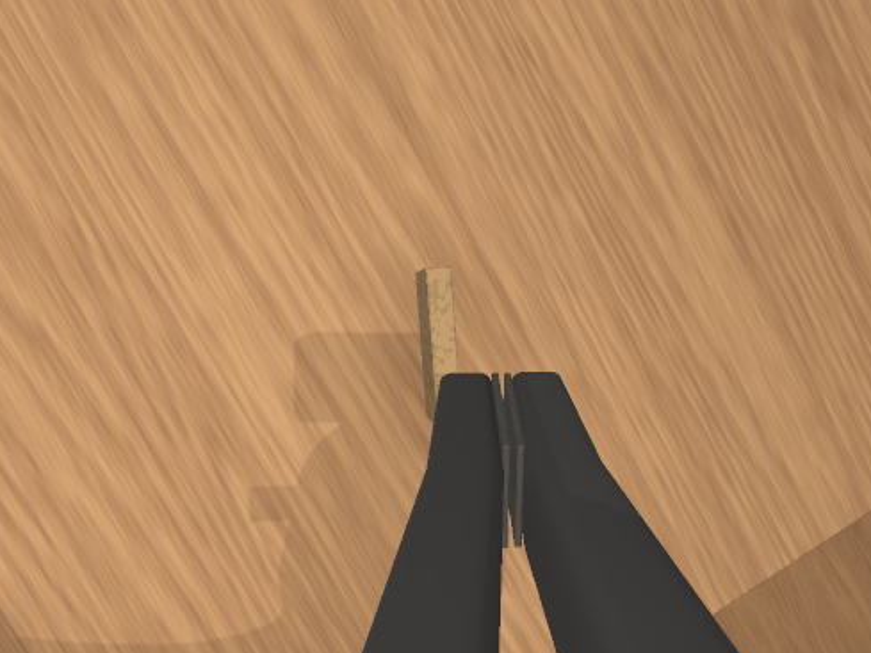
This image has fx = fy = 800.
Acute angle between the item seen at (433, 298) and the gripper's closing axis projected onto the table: 86°
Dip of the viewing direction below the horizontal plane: 81°
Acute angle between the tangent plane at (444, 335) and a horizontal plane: 1°
